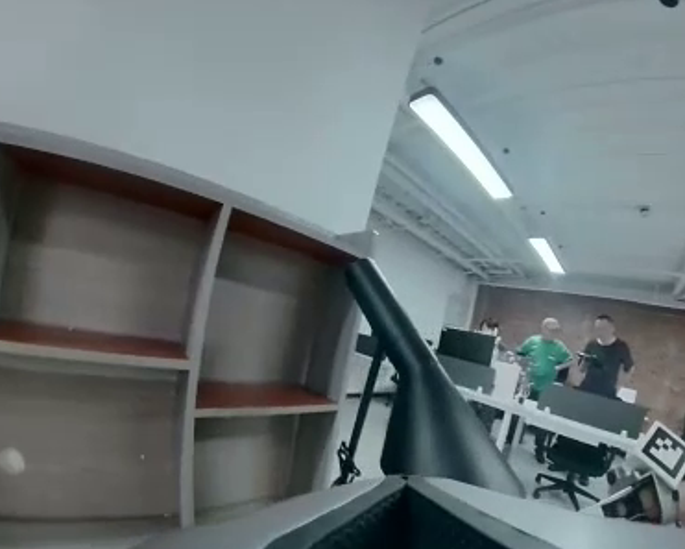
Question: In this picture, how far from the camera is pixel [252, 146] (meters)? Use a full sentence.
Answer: From where the picture was taken, pixel [252, 146] is about 0.52 meters away.

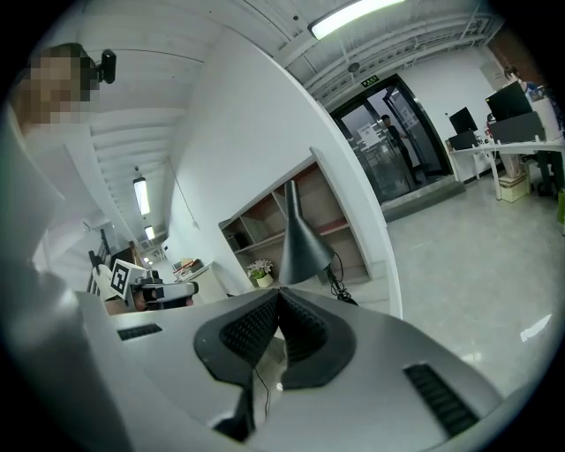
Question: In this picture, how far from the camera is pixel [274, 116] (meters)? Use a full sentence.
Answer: From where the picture was taken, pixel [274, 116] is about 0.61 meters away.

